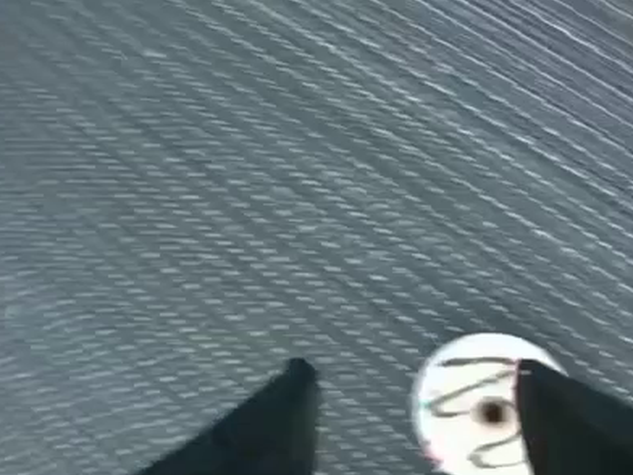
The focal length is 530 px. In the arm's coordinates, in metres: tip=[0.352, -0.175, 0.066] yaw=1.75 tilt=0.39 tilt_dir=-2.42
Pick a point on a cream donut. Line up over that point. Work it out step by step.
Cream donut: at (478, 411)
Going straight down, the gripper lands at: (443, 342)
Offset right in the picture: about 0.012 m
Offset up in the picture: about -0.020 m
Picture right, in the arm's axes = (cos(yaw), sin(yaw)) = (cos(1.75), sin(1.75)) = (-0.178, 0.984)
Picture up, in the arm's axes = (-sin(yaw), cos(yaw)) = (-0.984, -0.178)
Move = offset right * picture right + offset up * picture up = 0.012 * (-0.178, 0.984) + (-0.020) * (-0.984, -0.178) = (0.018, 0.015) m
Goal = tip + move = (0.352, -0.175) + (0.018, 0.015) = (0.370, -0.160) m
Distance to move = sqrt(0.018^2 + 0.015^2) = 0.023 m
Lined up to begin with (within 0.02 m)? 0.023 >= 0.02, so no
